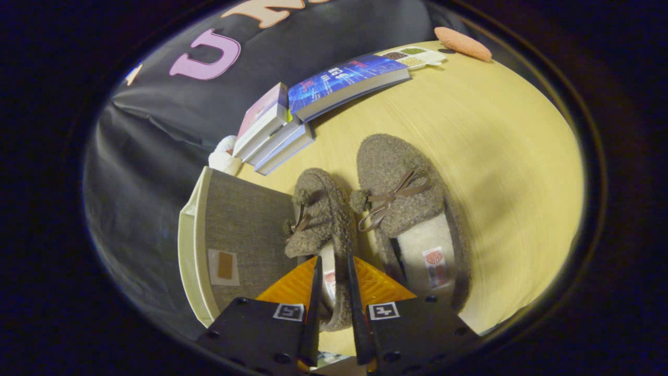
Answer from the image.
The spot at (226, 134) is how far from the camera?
718mm

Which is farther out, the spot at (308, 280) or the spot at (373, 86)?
the spot at (373, 86)

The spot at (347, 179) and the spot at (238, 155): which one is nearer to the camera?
the spot at (347, 179)

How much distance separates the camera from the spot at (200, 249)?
116mm

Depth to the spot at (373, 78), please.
260mm

